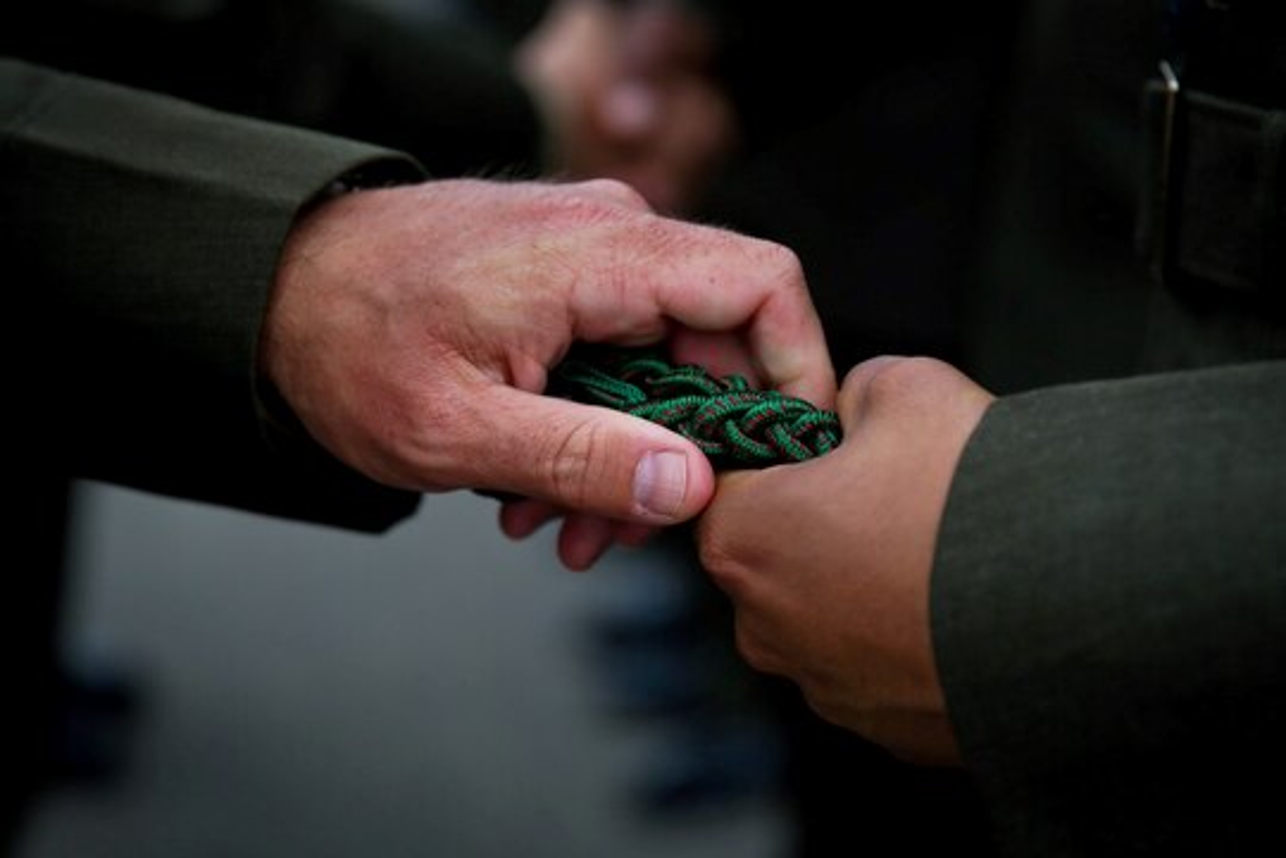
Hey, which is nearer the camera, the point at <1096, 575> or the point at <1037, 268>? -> point at <1096, 575>
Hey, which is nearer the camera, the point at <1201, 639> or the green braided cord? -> point at <1201, 639>
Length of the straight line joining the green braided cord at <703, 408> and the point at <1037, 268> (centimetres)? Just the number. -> 23.7
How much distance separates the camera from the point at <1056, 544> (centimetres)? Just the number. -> 60.0
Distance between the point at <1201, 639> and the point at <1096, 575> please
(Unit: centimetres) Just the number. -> 2.8
